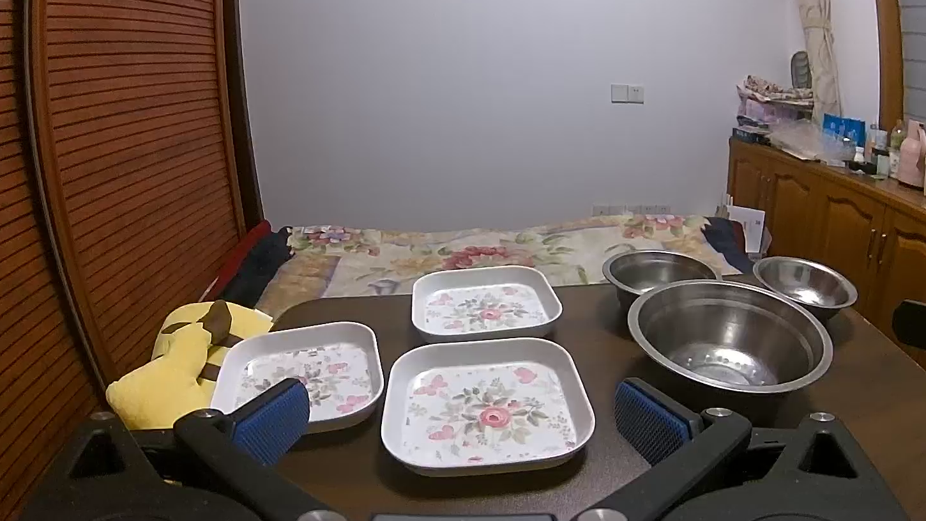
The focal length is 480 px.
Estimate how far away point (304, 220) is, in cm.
237.4
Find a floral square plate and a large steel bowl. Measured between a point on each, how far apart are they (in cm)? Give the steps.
Floral square plate: pixel (481, 404), depth ≈ 36.8 cm
Large steel bowl: pixel (725, 335), depth ≈ 39.5 cm
Gap in the image plane ≈ 23.3 cm
Depth gap = 39.5 − 36.8 = 2.7 cm
Distance = √(gap in the image plane² + depth gap²) = √(23.3² + 2.7²) = 23.5 cm
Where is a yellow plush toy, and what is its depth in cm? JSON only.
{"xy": [175, 384], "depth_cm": 50.0}
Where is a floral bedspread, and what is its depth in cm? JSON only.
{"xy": [335, 260], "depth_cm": 135.4}
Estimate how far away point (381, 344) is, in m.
0.470
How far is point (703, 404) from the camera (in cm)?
30.4
